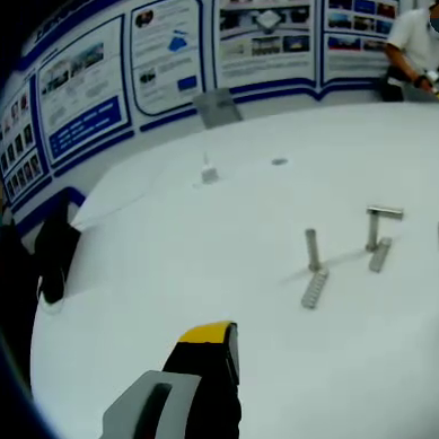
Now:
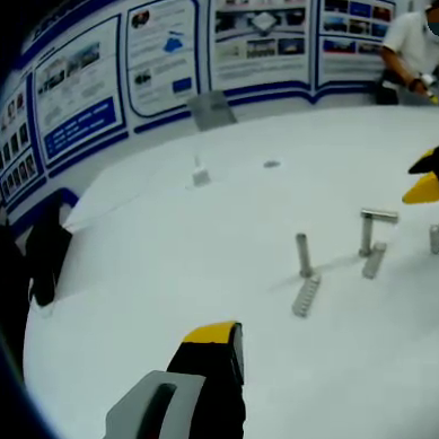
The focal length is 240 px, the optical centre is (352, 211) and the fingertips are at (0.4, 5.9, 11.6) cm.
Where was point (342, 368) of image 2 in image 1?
[348, 359]
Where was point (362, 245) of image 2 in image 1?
[369, 240]
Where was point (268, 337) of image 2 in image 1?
[275, 329]
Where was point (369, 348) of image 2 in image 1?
[375, 339]
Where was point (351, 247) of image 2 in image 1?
[358, 242]
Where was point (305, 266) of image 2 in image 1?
[314, 260]
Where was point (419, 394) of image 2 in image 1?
[422, 389]
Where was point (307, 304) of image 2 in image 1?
[315, 297]
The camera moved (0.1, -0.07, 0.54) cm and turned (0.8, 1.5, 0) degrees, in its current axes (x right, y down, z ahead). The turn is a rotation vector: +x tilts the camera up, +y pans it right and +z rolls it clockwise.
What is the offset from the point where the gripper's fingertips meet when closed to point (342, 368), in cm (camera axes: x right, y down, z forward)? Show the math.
In image 1: (348, 359)
Lens distortion: too large to triangulate
Estimated depth ≈ 18.2 cm
Right of the camera ≈ -0.9 cm
Down from the camera ≈ 14.2 cm
Offset = (right, down, depth) - fingertips = (-0.9, 14.2, 18.2) - (0.4, 5.9, 11.6) = (-1.3, 8.3, 6.6) cm
Would the fingertips close on that exact spot? no
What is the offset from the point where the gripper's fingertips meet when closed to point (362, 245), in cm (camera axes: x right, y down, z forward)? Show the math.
In image 1: (369, 240)
Lens distortion: small
Without the rotation = (369, 240) rotated by (-0.8, -1.5, 0) degrees = (363, 243)
Shift in y = 243 - 245 = -2 px, too small to triangulate
Estimated depth ≈ 29.9 cm
Right of the camera = (x - centre x) * depth / focal length = (362 - 352) * 29.9 / 240 = 1.2 cm
Down from the camera = (y - centre y) * depth / focal length = (245 - 211) * 29.9 / 240 = 4.2 cm
Offset = (right, down, depth) - fingertips = (1.2, 4.2, 29.9) - (0.4, 5.9, 11.6) = (0.8, -1.7, 18.3) cm
Would the fingertips close on that exact spot? no
